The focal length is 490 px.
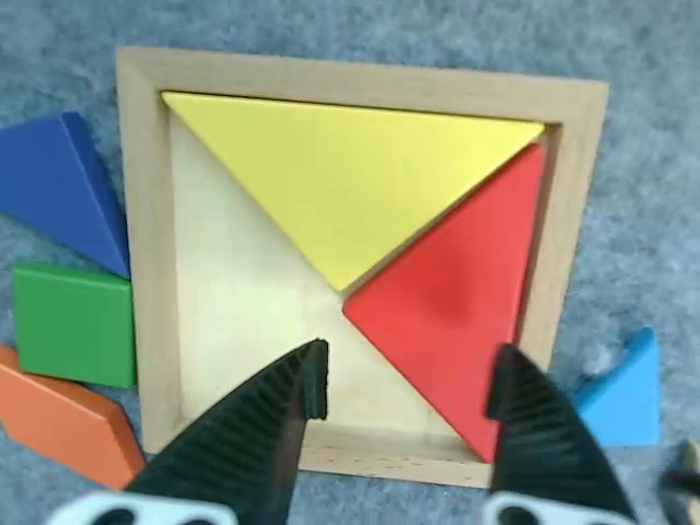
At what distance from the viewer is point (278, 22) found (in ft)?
0.423

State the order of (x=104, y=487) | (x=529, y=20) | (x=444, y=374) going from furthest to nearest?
(x=104, y=487) > (x=444, y=374) > (x=529, y=20)

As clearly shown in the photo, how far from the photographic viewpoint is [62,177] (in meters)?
0.135

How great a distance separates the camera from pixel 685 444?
15.5 cm

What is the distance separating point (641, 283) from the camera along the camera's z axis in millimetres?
142

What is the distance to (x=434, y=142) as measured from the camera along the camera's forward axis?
0.127m

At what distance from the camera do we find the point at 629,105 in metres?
0.129

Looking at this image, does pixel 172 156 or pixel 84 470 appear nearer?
pixel 172 156

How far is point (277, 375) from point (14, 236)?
10.3 cm

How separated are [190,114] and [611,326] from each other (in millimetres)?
132

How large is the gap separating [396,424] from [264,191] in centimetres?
8.4

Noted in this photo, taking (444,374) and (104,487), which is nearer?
(444,374)

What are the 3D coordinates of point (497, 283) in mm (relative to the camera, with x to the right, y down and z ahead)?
(38, 6, 137)

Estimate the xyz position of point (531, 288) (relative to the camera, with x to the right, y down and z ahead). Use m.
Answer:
(0.047, 0.007, 0.137)

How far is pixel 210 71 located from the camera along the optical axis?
0.125 metres

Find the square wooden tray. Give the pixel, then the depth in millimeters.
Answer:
(139, 220), 139 millimeters

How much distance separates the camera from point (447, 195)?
0.428 ft

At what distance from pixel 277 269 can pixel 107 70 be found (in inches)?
2.80
